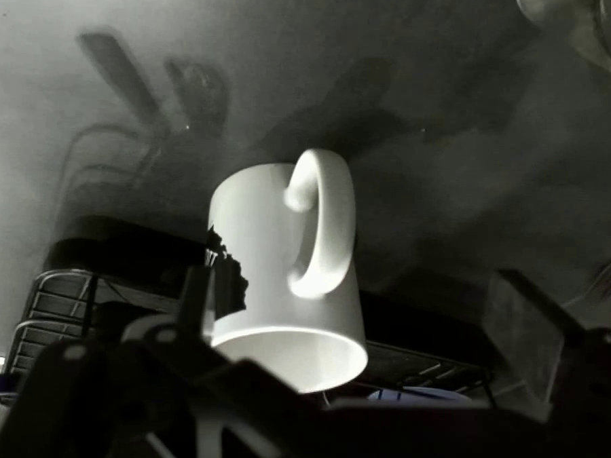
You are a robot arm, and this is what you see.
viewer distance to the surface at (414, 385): 42.5 centimeters
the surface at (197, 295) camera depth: 13.2 centimeters
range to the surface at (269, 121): 26.8 centimeters
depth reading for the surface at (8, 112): 24.9 centimeters
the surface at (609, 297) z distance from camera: 40.3 centimeters
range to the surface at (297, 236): 25.5 centimeters
